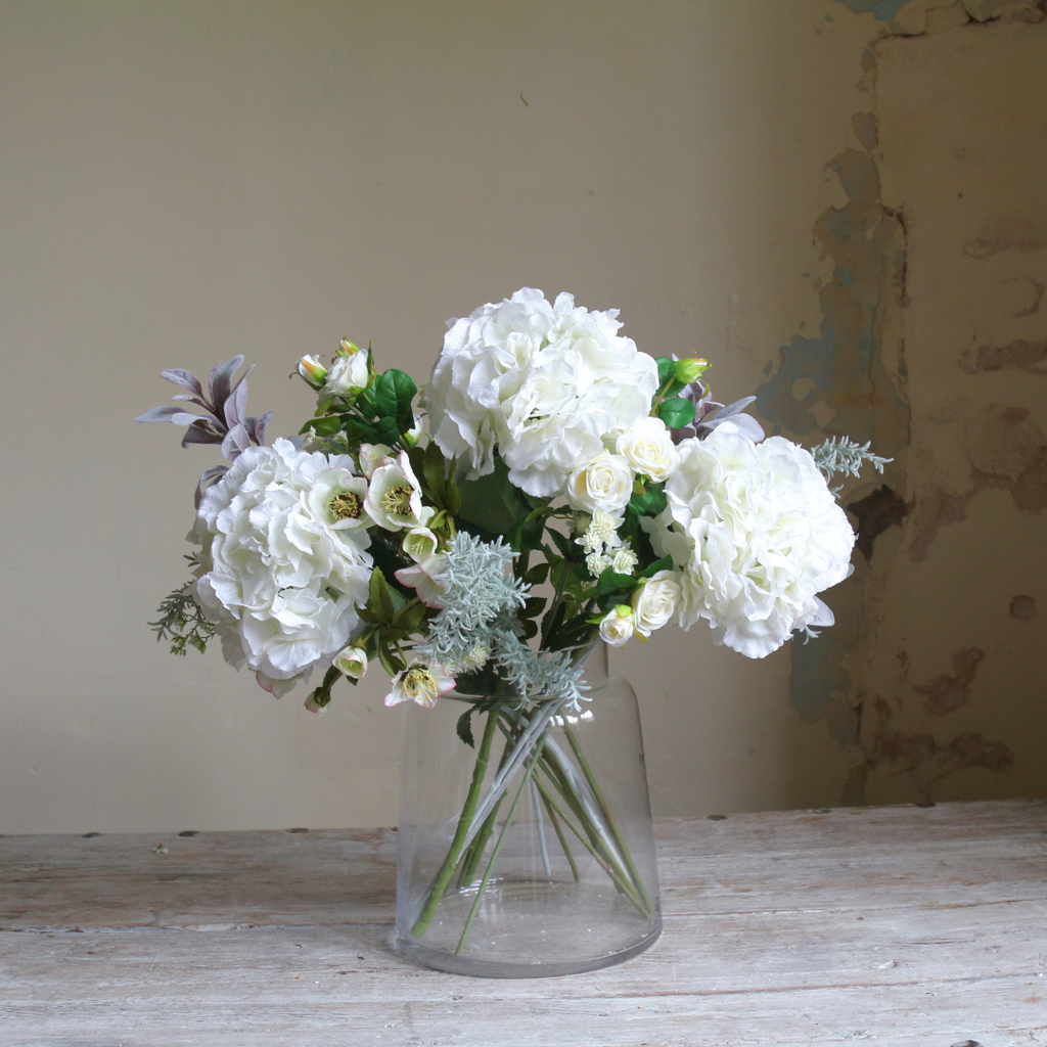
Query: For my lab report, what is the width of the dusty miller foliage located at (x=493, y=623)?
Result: Approximately 8 cm.
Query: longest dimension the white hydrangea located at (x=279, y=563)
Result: Approximately 16 cm.
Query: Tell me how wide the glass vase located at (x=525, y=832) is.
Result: Approximately 19 cm.
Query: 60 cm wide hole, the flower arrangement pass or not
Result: Yep.
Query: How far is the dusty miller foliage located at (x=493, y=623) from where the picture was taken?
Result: Approximately 109 cm.
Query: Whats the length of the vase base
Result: Approximately 20 cm.
